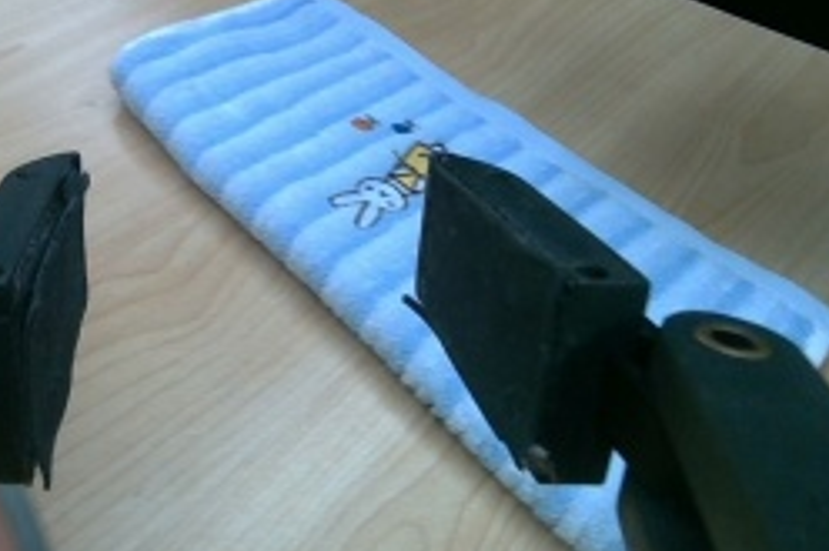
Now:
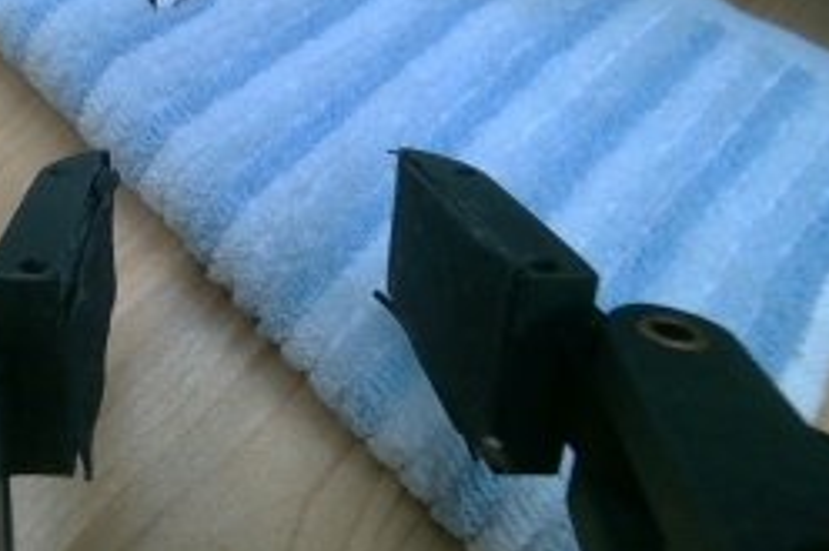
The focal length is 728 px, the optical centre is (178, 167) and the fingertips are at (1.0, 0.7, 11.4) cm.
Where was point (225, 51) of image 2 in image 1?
[402, 255]
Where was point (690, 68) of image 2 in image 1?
[678, 276]
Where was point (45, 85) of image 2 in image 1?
[299, 269]
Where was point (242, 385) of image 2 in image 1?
[417, 447]
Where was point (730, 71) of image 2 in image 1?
[703, 279]
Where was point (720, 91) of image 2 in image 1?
[696, 291]
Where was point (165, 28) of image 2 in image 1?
[368, 239]
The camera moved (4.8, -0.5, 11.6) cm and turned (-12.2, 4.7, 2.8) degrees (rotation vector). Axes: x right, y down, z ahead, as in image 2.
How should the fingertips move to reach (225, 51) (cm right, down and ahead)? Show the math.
In image 1: (402, 255)
Lens distortion: small
Without the rotation = (402, 255) rotated by (12.2, -4.7, -2.8) degrees = (338, 90)
Shift in x = 338 - 225 = 113 px
Pixels from centre = 338 - 178 = 160 px
Depth = (focal length · move right - pixels from centre · move ahead) / shift = (728 · 4.8 - 160 · 11.6) / 113 = (3494.4 - 1856) / 113 = 1638.4 / 113 = 14.5 cm
Right of the camera = (x - centre x) · depth / focal length = (225 - 178) · 14.5 / 728 = 0.9 cm
Down from the camera = (y - centre y) · depth / focal length = (51 - 167) · 14.5 / 728 = -2.3 cm
From the fingertips = (right, down, depth) - fingertips = (0.9, -2.3, 14.5) - (1.0, 0.7, 11.4) = (-0.1, -3.0, 3.1) cm
Between the fingers? no
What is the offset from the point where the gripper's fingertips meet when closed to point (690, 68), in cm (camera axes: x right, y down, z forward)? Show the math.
In image 1: (678, 276)
Lens distortion: small
Without the rotation = (678, 276) rotated by (12.2, -4.7, -2.8) degrees = (593, 97)
Shift in x = 593 - 690 = -97 px
Pixels from centre = 593 - 178 = 415 px
Depth = (focal length · move right - pixels from centre · move ahead) / shift = (728 · 4.8 - 415 · 11.6) / (-97) = (3494.4 - 4814) / (-97) = -1319.6 / (-97) = 13.6 cm
Right of the camera = (x - centre x) · depth / focal length = (690 - 178) · 13.6 / 728 = 9.6 cm
Down from the camera = (y - centre y) · depth / focal length = (68 - 167) · 13.6 / 728 = -1.8 cm
From the fingertips = (right, down, depth) - fingertips = (9.6, -1.8, 13.6) - (1.0, 0.7, 11.4) = (8.6, -2.5, 2.2) cm
Between the fingers? no
